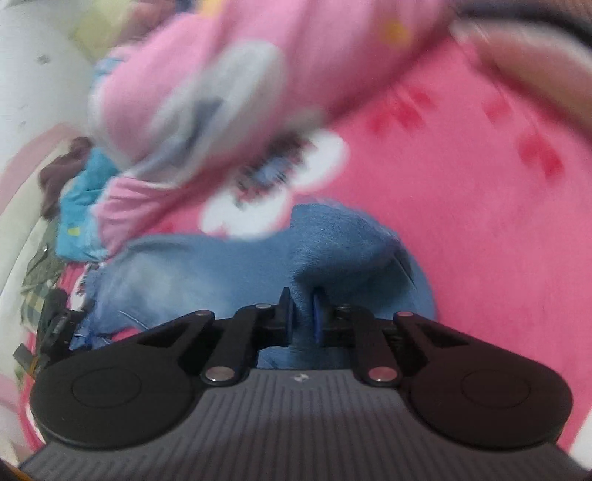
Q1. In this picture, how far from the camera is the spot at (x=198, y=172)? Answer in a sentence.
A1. That's 0.414 m.

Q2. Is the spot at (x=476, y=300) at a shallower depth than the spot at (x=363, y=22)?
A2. Yes

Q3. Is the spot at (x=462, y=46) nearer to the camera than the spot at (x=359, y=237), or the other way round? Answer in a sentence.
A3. It's the spot at (x=359, y=237).

